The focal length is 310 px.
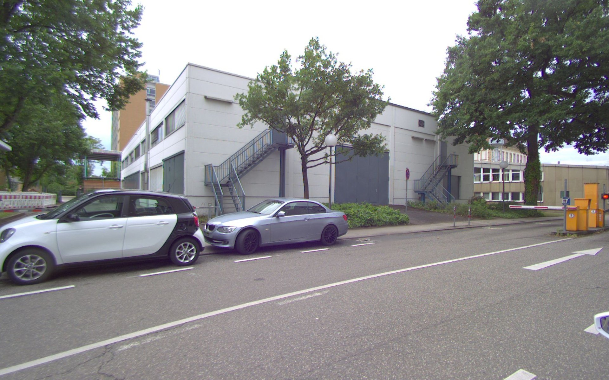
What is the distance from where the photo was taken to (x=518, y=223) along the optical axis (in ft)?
53.9

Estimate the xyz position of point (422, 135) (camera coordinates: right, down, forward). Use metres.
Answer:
(10.40, -4.93, 28.16)

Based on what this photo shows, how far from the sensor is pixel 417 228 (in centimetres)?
1340

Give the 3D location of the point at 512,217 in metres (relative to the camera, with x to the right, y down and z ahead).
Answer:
(13.38, 1.55, 20.33)

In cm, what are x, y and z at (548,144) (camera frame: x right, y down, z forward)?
(2203, -418, 2850)

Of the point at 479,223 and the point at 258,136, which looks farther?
the point at 258,136

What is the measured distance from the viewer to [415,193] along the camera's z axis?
27742 mm

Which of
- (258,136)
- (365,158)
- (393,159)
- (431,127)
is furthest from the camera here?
(431,127)

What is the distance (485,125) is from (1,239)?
28235mm

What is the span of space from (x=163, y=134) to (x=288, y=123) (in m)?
12.0

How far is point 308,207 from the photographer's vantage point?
10.2 metres

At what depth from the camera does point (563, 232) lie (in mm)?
12132

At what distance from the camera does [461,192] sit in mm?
31712

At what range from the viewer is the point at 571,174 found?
3601 cm

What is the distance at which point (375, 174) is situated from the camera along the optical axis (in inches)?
976

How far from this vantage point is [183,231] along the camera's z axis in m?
6.62

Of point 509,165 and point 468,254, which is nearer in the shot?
point 468,254

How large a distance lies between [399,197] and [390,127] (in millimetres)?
5693

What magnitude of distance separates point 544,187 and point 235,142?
127 ft

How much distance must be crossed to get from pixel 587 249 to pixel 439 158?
71.8ft

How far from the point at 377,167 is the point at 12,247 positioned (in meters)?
22.7

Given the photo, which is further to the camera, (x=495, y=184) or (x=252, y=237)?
(x=495, y=184)

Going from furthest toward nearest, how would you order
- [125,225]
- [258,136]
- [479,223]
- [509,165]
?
[509,165]
[258,136]
[479,223]
[125,225]
